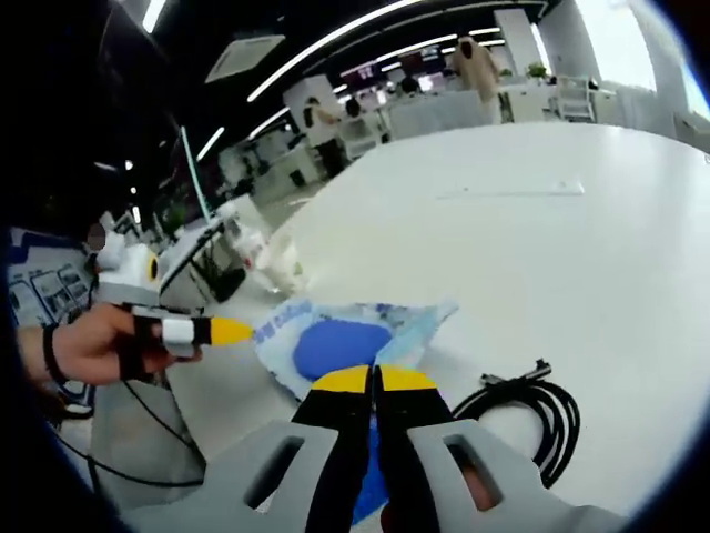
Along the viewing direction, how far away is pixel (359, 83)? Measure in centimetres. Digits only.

289

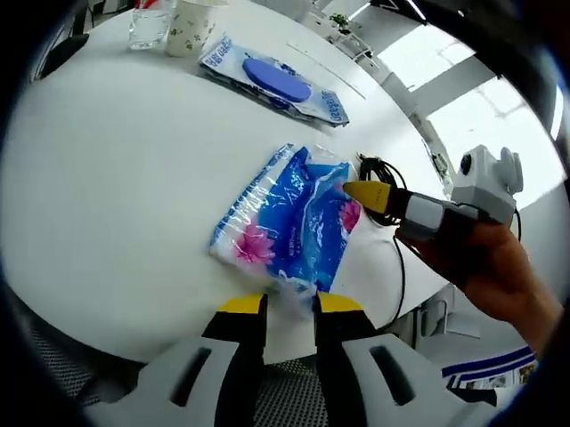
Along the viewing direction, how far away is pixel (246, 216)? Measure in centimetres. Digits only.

13

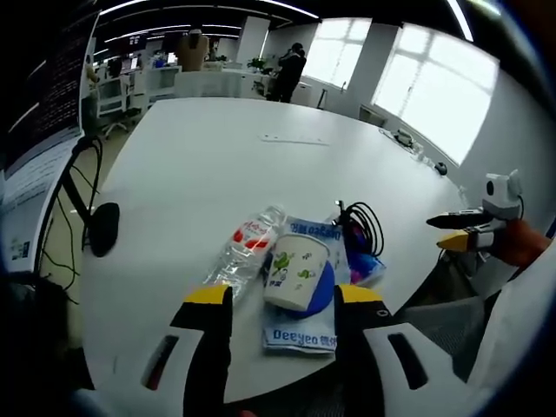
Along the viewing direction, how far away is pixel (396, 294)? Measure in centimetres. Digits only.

26

